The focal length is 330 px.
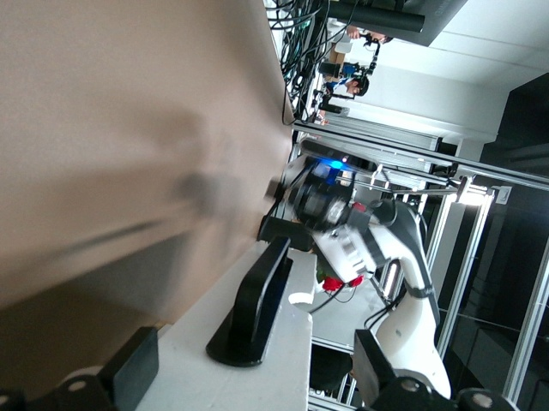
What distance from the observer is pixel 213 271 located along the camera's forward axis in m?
0.699

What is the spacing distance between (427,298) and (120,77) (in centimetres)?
61.9

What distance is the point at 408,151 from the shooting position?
137.5 centimetres

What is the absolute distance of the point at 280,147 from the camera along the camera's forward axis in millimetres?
1241

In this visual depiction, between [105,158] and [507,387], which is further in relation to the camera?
[507,387]

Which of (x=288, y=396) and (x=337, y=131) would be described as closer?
(x=288, y=396)

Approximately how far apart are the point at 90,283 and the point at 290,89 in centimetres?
102.8

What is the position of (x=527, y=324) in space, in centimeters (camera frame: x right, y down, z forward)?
(104.9, 48.5, 137.8)

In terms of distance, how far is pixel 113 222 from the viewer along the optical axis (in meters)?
0.300

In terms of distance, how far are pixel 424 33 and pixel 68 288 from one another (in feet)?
3.936

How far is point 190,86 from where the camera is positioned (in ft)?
1.260

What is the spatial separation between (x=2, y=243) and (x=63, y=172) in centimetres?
5.8

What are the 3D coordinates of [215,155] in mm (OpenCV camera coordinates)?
(-99, -87, 536)

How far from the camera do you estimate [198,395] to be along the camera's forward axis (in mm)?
151

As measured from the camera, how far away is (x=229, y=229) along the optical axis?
2.487 ft

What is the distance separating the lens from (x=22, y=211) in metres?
0.202

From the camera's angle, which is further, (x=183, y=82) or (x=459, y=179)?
(x=459, y=179)
